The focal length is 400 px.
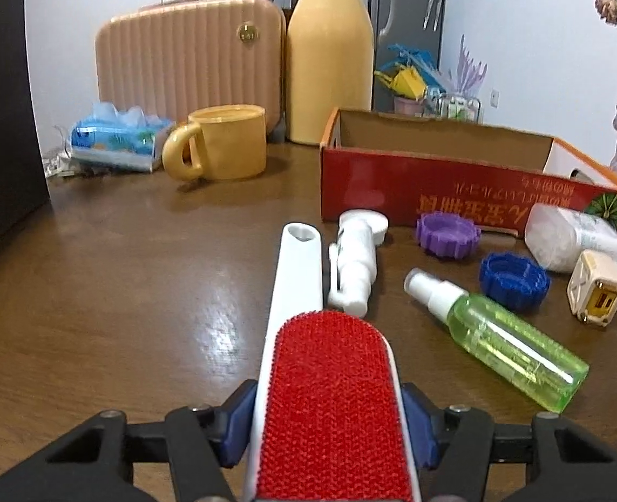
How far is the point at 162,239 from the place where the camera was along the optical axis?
0.35 m

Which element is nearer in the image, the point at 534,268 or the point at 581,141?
the point at 534,268

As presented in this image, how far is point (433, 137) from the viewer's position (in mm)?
535

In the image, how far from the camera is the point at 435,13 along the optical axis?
103.69 inches

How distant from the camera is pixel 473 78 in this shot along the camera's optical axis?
2.09m

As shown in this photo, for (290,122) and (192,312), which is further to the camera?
(290,122)

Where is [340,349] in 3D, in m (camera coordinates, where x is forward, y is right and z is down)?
(0.147, 0.012, 0.037)

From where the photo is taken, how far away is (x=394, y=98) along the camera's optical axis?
111.81 inches

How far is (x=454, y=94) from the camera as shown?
7.168 feet

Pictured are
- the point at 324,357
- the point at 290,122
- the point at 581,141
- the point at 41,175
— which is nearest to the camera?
the point at 324,357

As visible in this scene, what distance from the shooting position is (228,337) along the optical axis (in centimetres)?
23.9

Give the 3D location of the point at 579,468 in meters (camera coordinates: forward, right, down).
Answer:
(0.057, 0.053, 0.041)

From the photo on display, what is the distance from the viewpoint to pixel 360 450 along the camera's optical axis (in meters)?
0.10

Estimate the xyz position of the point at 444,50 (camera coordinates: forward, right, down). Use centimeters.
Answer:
(265.9, 99.1, -153.6)

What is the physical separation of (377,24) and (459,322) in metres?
3.12

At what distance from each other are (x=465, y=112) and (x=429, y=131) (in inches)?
66.99

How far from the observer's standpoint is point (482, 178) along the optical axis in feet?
1.08

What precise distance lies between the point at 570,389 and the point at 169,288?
10.48 inches

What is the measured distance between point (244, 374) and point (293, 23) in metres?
0.54

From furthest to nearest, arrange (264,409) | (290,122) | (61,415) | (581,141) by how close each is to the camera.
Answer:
(581,141), (290,122), (61,415), (264,409)

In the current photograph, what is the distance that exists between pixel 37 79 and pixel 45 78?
0.09 meters

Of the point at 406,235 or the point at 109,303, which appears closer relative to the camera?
the point at 109,303

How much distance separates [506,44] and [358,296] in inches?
77.73
